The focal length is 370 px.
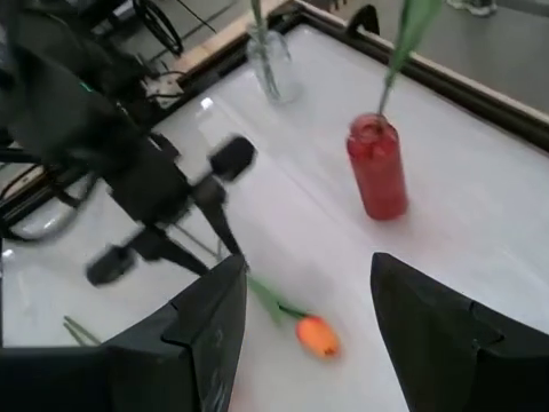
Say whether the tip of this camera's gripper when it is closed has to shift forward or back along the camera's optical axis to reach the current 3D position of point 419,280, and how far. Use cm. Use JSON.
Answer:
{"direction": "back", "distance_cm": 2.5}

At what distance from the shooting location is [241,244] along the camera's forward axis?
499 mm

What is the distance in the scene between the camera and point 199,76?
2.569 ft

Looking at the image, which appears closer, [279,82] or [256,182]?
[256,182]

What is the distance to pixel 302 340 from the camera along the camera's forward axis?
37.4 cm

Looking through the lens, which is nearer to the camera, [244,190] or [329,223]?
[329,223]

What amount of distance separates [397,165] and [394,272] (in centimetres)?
30.7

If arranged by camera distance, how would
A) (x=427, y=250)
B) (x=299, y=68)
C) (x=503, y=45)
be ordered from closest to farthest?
(x=427, y=250), (x=299, y=68), (x=503, y=45)

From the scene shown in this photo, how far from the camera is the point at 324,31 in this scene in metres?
0.726

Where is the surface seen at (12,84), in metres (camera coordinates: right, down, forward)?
(-0.187, -0.087, 0.260)

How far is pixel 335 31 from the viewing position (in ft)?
2.271

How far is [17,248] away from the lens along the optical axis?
2.238 ft

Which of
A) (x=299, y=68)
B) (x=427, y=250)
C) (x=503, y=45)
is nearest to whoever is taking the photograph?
(x=427, y=250)

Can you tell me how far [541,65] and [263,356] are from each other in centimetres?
186.6

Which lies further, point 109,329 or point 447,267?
point 109,329

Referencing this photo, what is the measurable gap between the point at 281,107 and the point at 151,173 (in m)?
0.373

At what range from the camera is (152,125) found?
29.42 inches

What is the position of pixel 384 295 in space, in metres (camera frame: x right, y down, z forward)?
(0.028, 0.023, 0.093)

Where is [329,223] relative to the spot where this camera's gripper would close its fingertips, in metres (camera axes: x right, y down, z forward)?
(0.059, 0.004, 0.357)

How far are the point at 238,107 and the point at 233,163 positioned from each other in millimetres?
373

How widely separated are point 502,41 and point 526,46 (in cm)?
11.2

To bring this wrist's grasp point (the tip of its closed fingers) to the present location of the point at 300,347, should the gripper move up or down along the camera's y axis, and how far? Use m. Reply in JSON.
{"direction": "down", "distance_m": 0.131}

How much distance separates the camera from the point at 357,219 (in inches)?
17.94

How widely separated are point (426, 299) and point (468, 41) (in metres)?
2.192

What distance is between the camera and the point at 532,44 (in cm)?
169.3

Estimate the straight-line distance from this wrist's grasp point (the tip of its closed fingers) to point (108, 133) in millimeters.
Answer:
252

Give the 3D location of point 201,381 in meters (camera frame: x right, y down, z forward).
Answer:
(-0.012, 0.030, 0.062)
